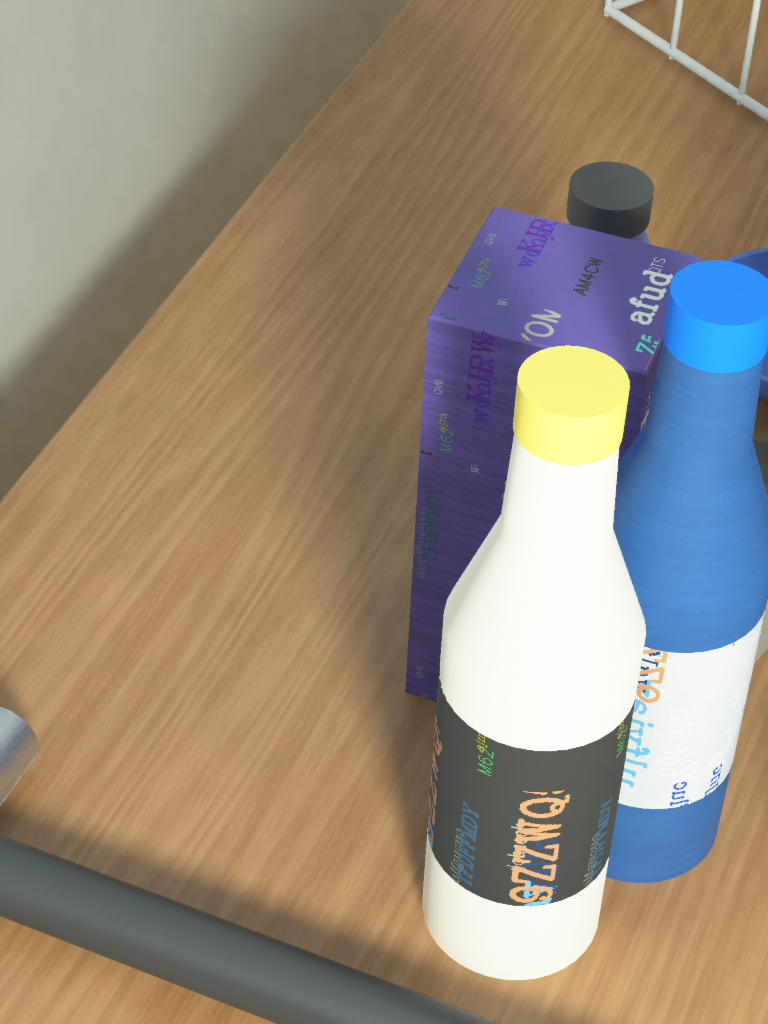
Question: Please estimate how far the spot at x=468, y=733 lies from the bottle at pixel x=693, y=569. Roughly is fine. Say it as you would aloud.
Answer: eight centimetres

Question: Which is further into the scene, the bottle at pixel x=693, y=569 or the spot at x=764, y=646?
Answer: the spot at x=764, y=646

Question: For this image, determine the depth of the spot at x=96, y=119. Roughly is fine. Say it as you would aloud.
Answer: one hundred six centimetres

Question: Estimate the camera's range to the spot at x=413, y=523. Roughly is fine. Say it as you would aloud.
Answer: eighty-nine centimetres

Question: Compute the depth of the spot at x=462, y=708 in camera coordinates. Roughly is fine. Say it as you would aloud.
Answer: sixty-five centimetres

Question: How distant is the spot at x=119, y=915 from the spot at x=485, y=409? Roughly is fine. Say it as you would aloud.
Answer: twenty centimetres

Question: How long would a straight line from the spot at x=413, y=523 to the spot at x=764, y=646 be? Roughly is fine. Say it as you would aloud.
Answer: fifteen centimetres

